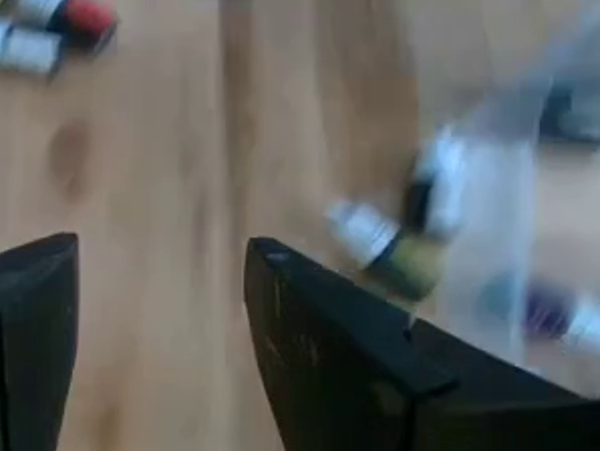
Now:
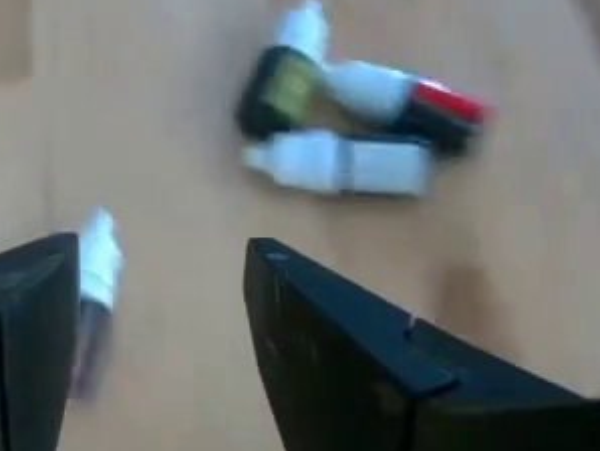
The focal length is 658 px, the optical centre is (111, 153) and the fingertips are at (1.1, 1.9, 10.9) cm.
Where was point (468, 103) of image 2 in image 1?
[100, 17]
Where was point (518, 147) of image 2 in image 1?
[135, 52]
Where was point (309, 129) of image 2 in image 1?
out of view
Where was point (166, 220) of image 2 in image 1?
out of view
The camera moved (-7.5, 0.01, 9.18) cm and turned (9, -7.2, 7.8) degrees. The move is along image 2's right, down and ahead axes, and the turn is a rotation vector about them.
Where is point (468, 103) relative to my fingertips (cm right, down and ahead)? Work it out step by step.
Match in image 1: (100, 17)
Lens distortion: small
With the camera's turn undone = (100, 17) rotated by (-9, 7.2, -7.8) degrees = (171, 119)
Shift in x = 171 - 468 = -297 px
Pixels from centre = 171 - 111 = 60 px
Depth = (focal length · move right - pixels from centre · move ahead) / shift = (658 · (-7.5) - 60 · 9.18) / (-297) = (-4935 - 550.8) / (-297) = -5485.8 / (-297) = 18.5 cm
Right of the camera = (x - centre x) · depth / focal length = (468 - 111) · 18.5 / 658 = 10.0 cm
Down from the camera = (y - centre y) · depth / focal length = (103 - 153) · 18.5 / 658 = -1.4 cm
Offset = (right, down, depth) - fingertips = (10.0, -1.4, 18.5) - (1.1, 1.9, 10.9) = (8.9, -3.3, 7.6) cm
Is that point where the fingertips would close? no
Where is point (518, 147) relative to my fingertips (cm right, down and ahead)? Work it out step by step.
Match in image 1: (135, 52)
Lens distortion: small
With the camera's turn undone = (135, 52) rotated by (-9, 7.2, -7.8) degrees = (211, 147)
Shift in x = 211 - 518 = -307 px
Pixels from centre = 211 - 111 = 100 px
Depth = (focal length · move right - pixels from centre · move ahead) / shift = (658 · (-7.5) - 100 · 9.18) / (-307) = (-4935 - 918) / (-307) = -5853 / (-307) = 19.1 cm
Right of the camera = (x - centre x) · depth / focal length = (518 - 111) · 19.1 / 658 = 11.8 cm
Down from the camera = (y - centre y) · depth / focal length = (147 - 153) · 19.1 / 658 = -0.2 cm
Offset = (right, down, depth) - fingertips = (11.8, -0.2, 19.1) - (1.1, 1.9, 10.9) = (10.7, -2.1, 8.2) cm
Is that point where the fingertips would close? no
